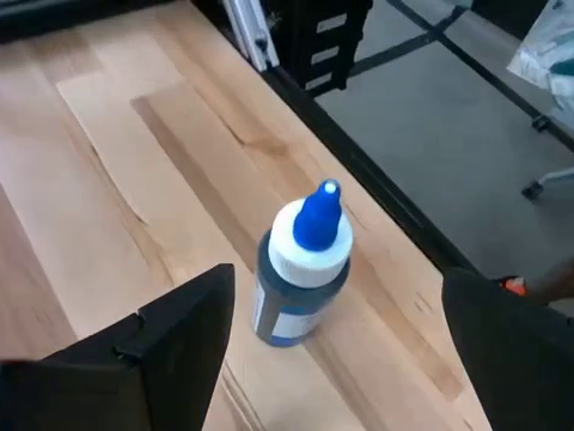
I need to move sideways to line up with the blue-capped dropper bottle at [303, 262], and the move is 13 mm left.
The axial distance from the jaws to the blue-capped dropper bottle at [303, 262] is 15 mm.
